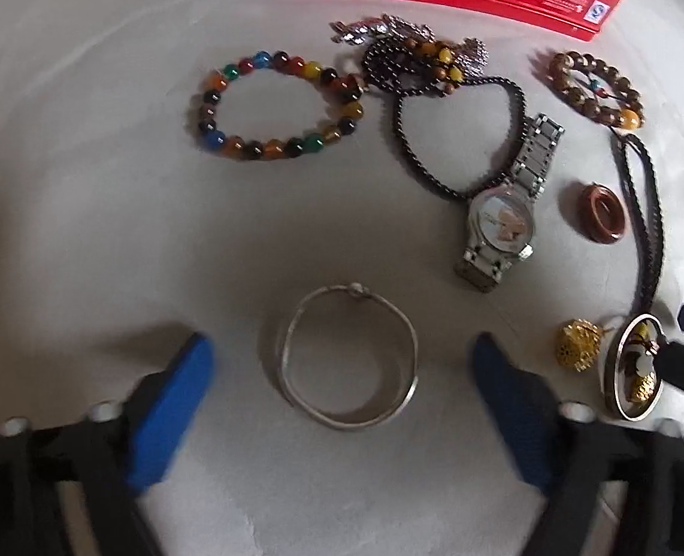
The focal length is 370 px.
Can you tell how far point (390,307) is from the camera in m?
0.12 m
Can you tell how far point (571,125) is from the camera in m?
0.16 m
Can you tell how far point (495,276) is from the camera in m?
0.13 m
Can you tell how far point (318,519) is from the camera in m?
0.11 m
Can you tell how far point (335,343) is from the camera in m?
0.12 m
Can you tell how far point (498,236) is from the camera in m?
0.13 m
